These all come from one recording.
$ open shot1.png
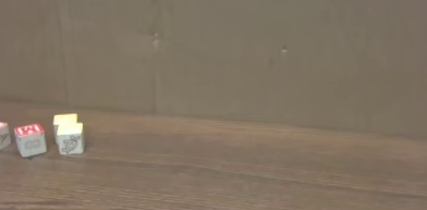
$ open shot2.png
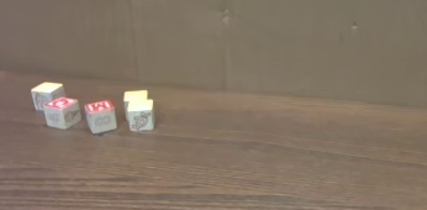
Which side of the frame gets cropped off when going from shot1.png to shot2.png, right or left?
right
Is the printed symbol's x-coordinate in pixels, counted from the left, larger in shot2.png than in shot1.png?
yes
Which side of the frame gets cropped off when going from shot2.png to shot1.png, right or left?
left
